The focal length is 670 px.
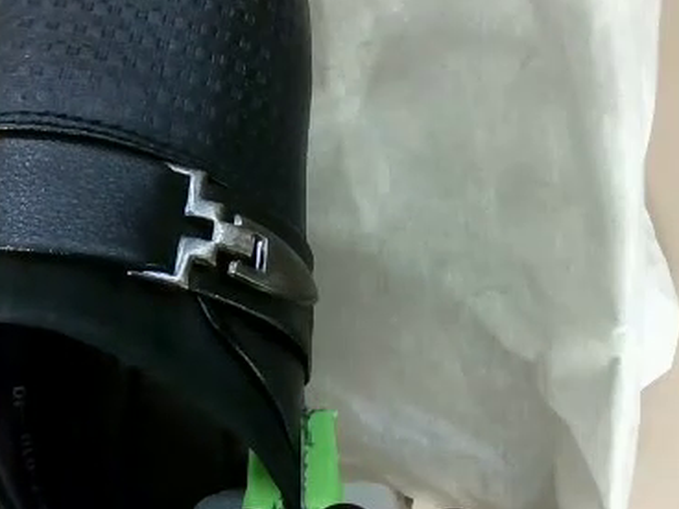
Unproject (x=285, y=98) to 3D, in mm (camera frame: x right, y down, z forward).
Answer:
(-11, -31, 133)

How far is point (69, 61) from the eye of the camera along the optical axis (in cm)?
10.2

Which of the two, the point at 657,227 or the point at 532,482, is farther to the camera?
the point at 657,227

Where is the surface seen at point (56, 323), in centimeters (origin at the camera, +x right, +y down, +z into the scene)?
(-4.1, 1.0, 9.2)

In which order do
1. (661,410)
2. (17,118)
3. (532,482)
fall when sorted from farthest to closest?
1. (661,410)
2. (532,482)
3. (17,118)

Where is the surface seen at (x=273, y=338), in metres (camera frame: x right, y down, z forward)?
(-0.012, 0.015, 0.119)

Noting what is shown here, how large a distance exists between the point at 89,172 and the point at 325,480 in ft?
0.219

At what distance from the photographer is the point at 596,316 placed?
0.473ft

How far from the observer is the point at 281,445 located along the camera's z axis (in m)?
0.112

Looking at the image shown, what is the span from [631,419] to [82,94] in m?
0.133

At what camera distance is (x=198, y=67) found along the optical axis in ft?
0.371

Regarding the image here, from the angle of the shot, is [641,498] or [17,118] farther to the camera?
[641,498]

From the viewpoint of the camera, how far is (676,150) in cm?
24.0

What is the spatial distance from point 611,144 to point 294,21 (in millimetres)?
71

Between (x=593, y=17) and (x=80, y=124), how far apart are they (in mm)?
93

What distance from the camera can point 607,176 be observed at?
12.5cm

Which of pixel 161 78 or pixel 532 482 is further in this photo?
pixel 532 482

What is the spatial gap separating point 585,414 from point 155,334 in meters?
0.106

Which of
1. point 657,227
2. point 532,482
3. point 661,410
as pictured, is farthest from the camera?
point 661,410

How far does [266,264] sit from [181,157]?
2.4cm

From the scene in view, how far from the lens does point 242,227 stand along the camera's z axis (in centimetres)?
11.4

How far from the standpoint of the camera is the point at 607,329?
138mm

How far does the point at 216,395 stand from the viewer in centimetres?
10.5
